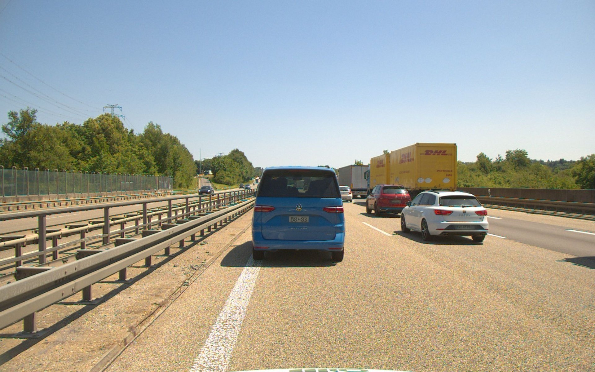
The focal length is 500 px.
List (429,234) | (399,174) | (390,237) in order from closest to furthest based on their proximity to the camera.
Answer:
(429,234), (390,237), (399,174)

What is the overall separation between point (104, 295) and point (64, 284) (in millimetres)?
1926

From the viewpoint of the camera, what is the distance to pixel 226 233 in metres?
15.1

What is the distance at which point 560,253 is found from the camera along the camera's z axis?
12.1 meters

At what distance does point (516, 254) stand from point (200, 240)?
308 inches

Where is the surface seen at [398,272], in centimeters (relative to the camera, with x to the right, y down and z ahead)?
(173, 153, 900)

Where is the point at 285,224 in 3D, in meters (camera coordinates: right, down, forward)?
(-0.32, 0.75, 9.58)

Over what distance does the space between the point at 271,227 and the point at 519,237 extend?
9.75 meters

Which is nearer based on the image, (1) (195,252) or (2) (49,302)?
(2) (49,302)

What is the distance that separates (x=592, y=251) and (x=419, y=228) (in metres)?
4.63

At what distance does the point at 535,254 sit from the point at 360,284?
19.3 ft

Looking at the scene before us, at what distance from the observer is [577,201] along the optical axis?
29.2m

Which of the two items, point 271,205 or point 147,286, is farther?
point 271,205

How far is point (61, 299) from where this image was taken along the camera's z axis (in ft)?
14.8

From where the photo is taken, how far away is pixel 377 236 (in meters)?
15.4

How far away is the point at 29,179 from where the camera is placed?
4640 cm

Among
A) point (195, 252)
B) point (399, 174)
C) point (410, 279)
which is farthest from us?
point (399, 174)

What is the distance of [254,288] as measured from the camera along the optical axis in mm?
7516

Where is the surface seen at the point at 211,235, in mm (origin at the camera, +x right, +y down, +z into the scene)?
(-2655, 1449, 14597)

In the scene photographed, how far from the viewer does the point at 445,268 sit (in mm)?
9505

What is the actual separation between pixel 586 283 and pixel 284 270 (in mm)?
5080

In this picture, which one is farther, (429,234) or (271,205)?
(429,234)

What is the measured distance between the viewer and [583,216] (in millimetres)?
25963
